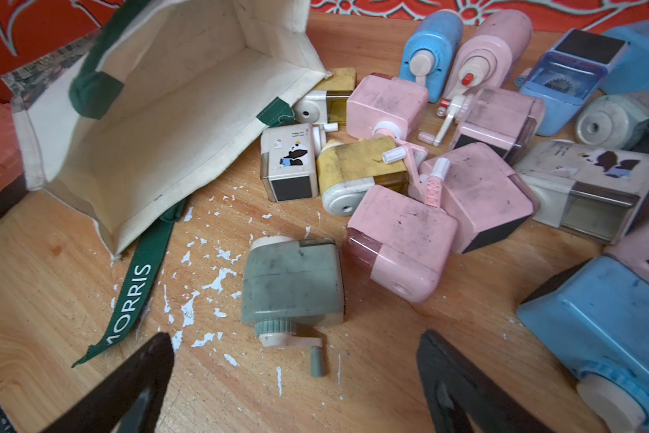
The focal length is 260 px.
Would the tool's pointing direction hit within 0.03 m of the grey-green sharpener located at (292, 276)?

no

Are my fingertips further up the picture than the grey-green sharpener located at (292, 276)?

no

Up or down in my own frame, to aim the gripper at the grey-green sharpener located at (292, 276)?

down

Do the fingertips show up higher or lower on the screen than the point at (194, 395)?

higher

